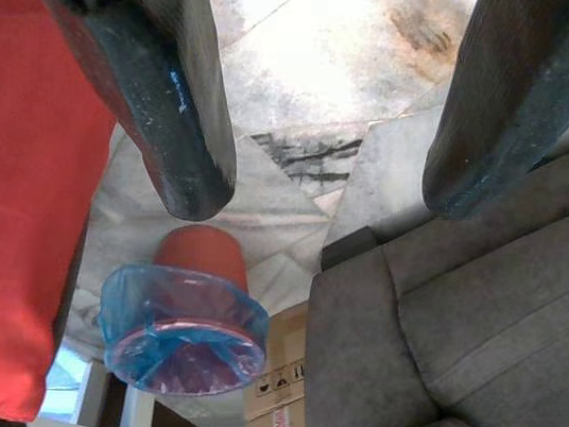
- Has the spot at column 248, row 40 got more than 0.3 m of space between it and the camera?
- yes
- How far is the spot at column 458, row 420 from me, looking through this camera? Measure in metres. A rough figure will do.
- 0.59 m
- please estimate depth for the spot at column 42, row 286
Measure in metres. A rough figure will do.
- 0.30 m
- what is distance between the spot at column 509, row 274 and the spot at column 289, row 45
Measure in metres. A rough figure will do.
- 0.49 m
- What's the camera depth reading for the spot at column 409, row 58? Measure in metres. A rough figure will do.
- 0.68 m
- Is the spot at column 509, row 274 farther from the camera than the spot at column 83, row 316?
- no
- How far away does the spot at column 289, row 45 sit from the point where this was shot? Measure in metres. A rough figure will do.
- 0.65 m
